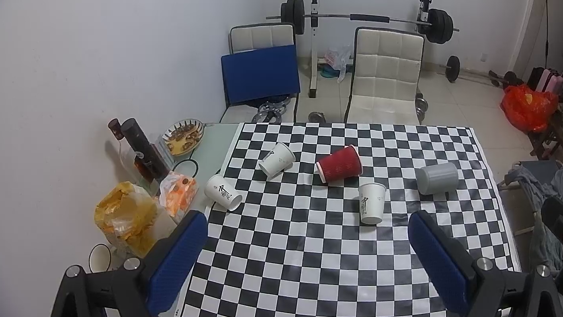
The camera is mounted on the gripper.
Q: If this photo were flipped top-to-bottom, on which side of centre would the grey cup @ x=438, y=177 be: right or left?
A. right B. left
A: A. right
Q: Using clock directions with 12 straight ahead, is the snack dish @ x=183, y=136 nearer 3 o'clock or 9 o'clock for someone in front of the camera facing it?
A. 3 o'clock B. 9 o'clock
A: A. 3 o'clock
